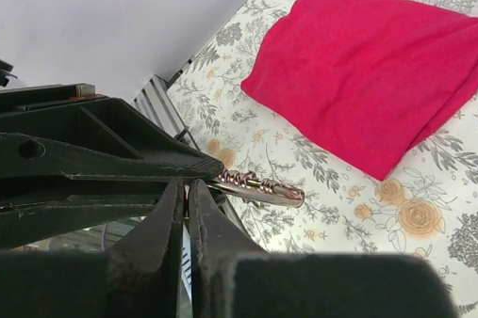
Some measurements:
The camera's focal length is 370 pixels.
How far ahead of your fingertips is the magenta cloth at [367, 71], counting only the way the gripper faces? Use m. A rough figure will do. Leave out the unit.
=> 0.29
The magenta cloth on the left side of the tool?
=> No
